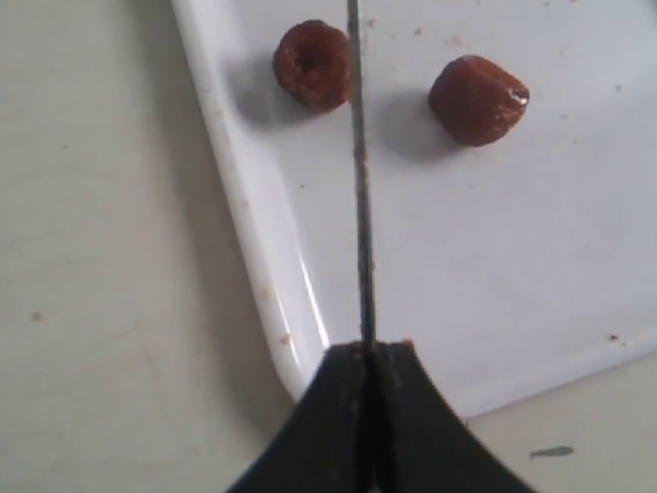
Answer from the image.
The spot at pixel (85,308) has a depth from the camera of 18.1 centimeters.
The spot at pixel (122,238) lies at roughly 18.7 centimeters from the camera.
Between the spot at pixel (427,161) and the spot at pixel (281,345), the distance is 7.7 centimeters.
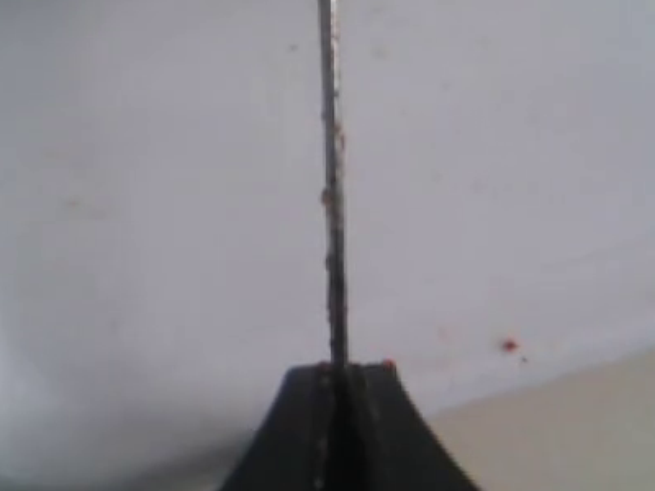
The spot at pixel (164,63) has a depth from the camera of 13.1 centimeters.
The spot at pixel (519,31) lies at roughly 14.1 centimeters from the camera.
Between the spot at pixel (164,63) and the spot at pixel (449,460), the distance is 7.9 centimeters.
